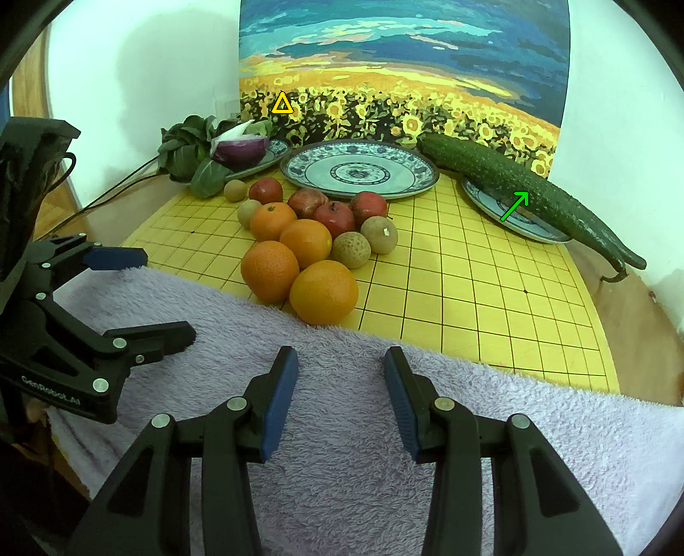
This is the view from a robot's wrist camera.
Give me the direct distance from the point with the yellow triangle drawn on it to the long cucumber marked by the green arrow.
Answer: About 355 mm.
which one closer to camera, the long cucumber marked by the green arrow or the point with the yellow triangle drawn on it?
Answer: The long cucumber marked by the green arrow.
